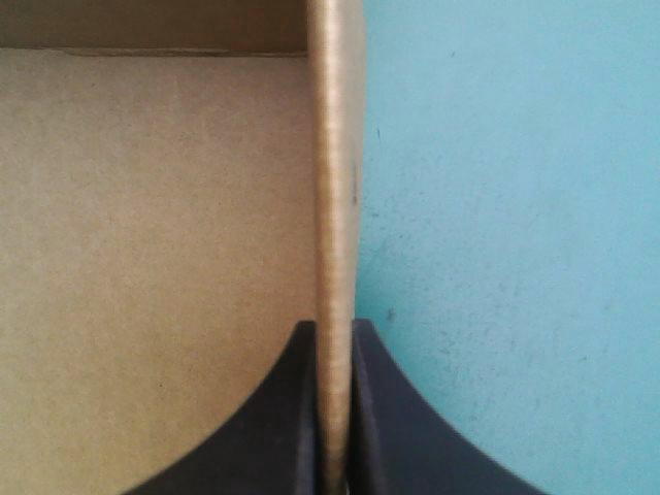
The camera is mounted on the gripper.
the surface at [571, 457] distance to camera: 13.2 in
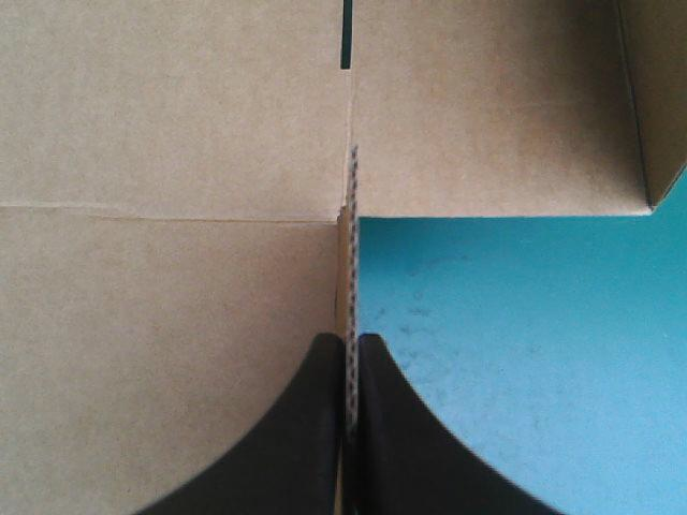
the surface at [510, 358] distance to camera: 9.9 in
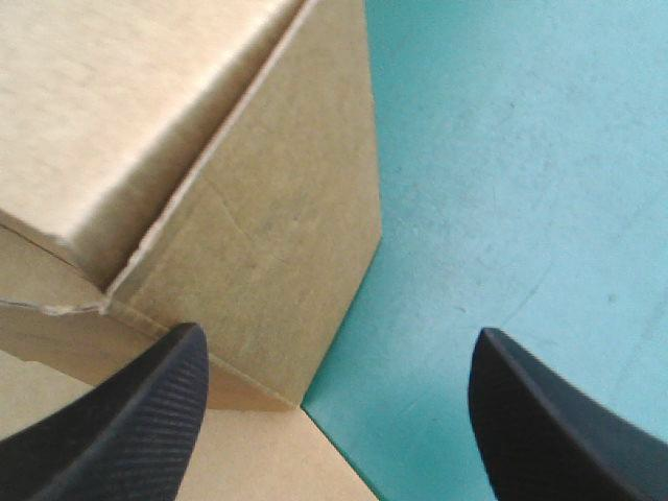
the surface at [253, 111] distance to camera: 4.4 in
